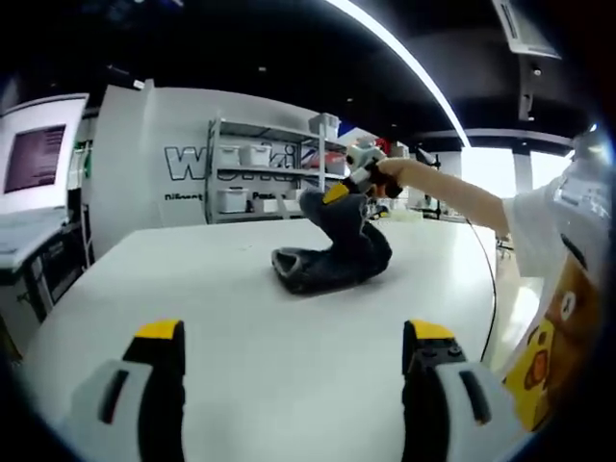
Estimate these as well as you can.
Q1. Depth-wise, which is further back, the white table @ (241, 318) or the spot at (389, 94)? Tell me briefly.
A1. That would be the spot at (389, 94).

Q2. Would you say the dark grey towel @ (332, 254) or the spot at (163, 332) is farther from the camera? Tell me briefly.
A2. It's the dark grey towel @ (332, 254).

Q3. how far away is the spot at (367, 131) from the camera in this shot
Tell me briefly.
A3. It's about 463.2 cm away.

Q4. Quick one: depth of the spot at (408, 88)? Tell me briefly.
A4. I'd estimate 294.5 cm.

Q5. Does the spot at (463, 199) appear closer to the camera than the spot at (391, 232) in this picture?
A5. Yes

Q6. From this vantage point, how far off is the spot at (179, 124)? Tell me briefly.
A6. The camera is 192.6 cm from the spot at (179, 124).

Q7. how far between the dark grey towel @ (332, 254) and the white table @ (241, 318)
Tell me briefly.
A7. About 20.1 cm.

